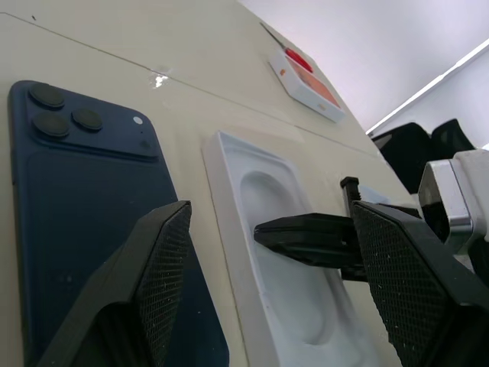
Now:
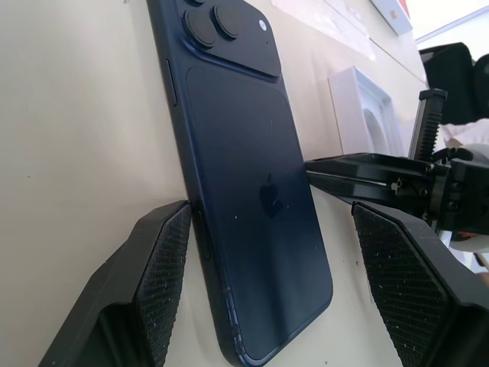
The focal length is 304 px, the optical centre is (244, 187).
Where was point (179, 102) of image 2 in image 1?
[14, 180]
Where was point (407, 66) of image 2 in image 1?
[354, 146]
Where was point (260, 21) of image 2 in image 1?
[136, 117]
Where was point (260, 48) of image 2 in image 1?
[132, 136]
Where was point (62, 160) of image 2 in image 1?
out of view
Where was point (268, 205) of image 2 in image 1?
hidden
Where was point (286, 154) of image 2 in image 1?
hidden
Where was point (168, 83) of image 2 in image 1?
[8, 167]
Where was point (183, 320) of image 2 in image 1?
out of view
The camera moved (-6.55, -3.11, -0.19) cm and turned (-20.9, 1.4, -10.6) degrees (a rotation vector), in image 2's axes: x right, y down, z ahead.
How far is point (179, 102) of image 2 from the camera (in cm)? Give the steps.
Same point in image 1: (14, 180)
Lens distortion: small
Corrected for the turn = (14, 180) rotated by (20.9, -1.4, 10.6) degrees = (-7, 11)
Parallax in x = -7 - 179 = -186 px
Pixels from centre = -7 - 244 = -251 px
Depth = (focal length * move right - pixels from centre * move ahead) / parallax = (304 * (-6.55) - (-251) * (-0.19)) / (-186) = (-1991.2 - 47.69) / (-186) = -2038.89 / (-186) = 11.0 cm
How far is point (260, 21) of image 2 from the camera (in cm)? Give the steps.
Same point in image 1: (136, 117)
Lens distortion: small
Corrected for the turn = (136, 117) rotated by (20.9, -1.4, 10.6) degrees = (135, -43)
Parallax in x = 135 - 260 = -125 px
Pixels from centre = 135 - 244 = -109 px
Depth = (focal length * move right - pixels from centre * move ahead) / parallax = (304 * (-6.55) - (-109) * (-0.19)) / (-125) = (-1991.2 - 20.71) / (-125) = -2011.91 / (-125) = 16.1 cm
